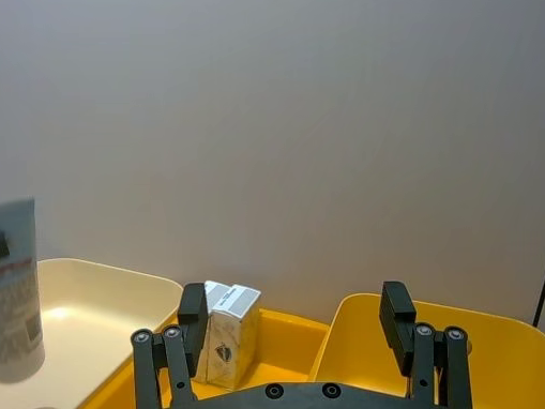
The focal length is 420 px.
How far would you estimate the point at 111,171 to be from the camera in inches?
21.16

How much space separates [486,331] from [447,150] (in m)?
0.196

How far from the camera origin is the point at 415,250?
0.439 meters

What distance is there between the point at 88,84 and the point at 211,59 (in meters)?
0.170

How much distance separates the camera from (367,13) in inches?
15.37

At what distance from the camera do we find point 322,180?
0.451 meters

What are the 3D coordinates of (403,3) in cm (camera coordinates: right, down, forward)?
(11.7, -18.0, 37.8)

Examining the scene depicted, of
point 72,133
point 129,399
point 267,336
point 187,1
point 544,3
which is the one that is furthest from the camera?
point 72,133

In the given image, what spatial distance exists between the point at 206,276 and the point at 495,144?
14.09 inches

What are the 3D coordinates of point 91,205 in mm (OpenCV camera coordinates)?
(-245, 1, 564)

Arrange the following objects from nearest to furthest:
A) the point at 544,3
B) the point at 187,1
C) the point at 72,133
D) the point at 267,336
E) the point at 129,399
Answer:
the point at 544,3 < the point at 129,399 < the point at 187,1 < the point at 267,336 < the point at 72,133

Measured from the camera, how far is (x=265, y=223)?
48.8 cm

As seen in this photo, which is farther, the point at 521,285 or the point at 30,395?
the point at 30,395

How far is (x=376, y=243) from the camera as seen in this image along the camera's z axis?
452 mm

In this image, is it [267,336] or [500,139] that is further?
[267,336]

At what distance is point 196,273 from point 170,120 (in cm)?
19.5

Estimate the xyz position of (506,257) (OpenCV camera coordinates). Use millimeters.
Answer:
(230, 52, 412)

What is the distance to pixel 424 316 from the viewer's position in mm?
452

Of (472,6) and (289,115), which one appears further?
(289,115)

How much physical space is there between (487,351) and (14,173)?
0.647 m

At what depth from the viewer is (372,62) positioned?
0.401m

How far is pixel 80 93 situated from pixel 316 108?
29.7 centimetres

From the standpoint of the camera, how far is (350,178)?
44.0 cm
